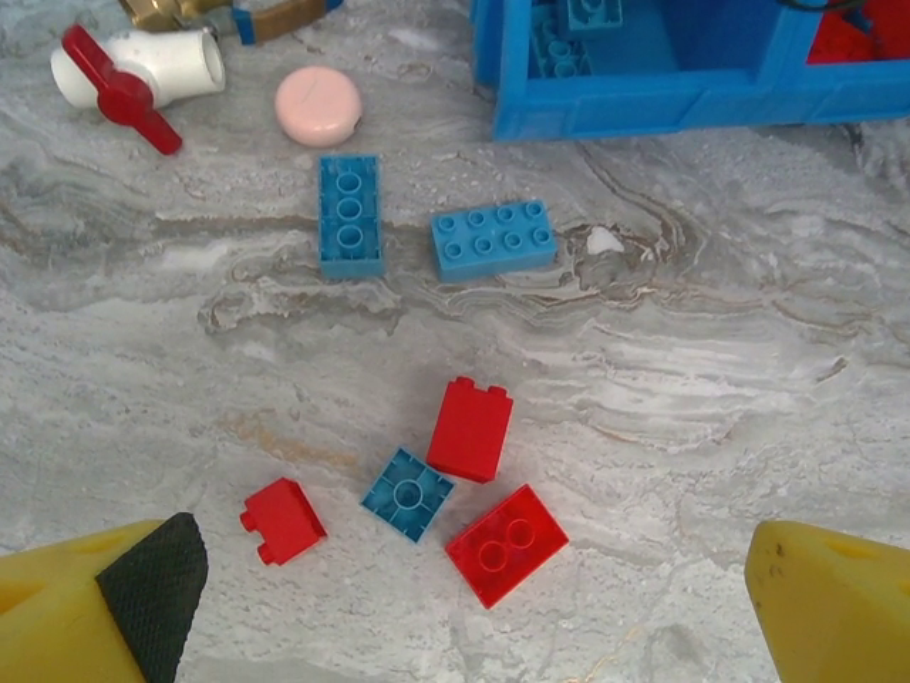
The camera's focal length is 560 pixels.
**Question:** If you rotated this photo by 180 degrees, would the red lego at (x=516, y=537) be the lower of the two, compared with the red handle?
**Answer:** no

**Question:** Quick one: tapping the red lego at (x=516, y=537) to move it farther from the red handle. right or left side, as seen in the image?
**Answer:** left

**Question:** If the image were mistakenly rotated 180 degrees, which side of centre would the red handle land on, right or left?
**Answer:** right

